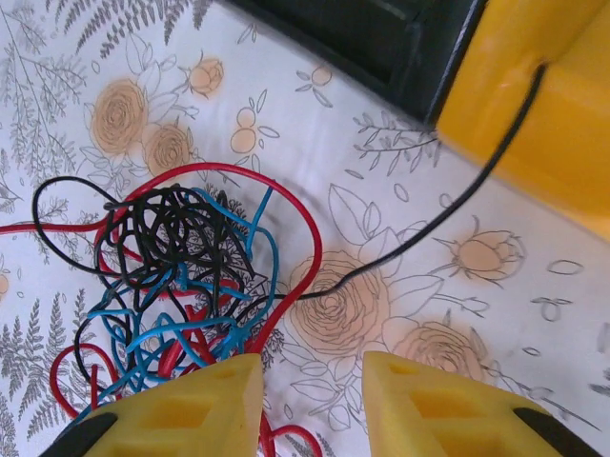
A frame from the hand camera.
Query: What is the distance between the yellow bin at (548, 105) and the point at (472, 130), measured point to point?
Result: My estimate is 0.7 in.
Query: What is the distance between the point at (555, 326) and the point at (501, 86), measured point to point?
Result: My estimate is 3.0 in.
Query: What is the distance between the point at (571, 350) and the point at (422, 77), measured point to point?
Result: My estimate is 3.6 in.
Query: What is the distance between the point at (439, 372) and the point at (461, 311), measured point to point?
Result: My estimate is 2.0 in.
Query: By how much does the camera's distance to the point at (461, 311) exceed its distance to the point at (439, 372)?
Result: The point at (461, 311) sits 1.7 in further back.
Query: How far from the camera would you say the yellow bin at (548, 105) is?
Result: It's about 3.0 in away.
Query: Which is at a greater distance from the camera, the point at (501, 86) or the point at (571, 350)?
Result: The point at (571, 350).
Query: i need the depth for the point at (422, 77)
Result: Around 3.6 in.
